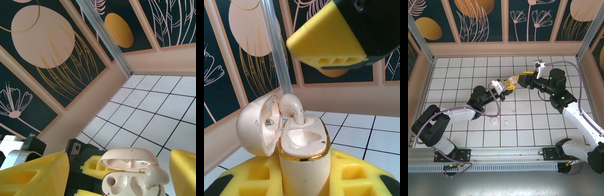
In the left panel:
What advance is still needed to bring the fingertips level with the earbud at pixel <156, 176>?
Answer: 0.008m
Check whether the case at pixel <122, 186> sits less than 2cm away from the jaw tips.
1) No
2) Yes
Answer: 1
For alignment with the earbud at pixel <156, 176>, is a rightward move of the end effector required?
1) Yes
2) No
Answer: 1
